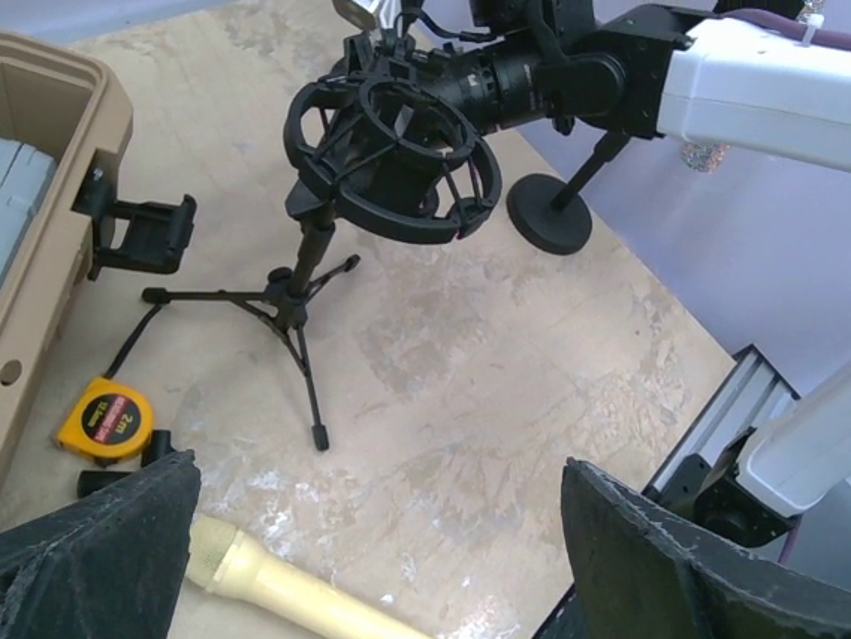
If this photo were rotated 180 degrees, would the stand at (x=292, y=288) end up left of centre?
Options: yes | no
no

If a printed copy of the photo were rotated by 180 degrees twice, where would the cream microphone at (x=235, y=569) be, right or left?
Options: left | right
left

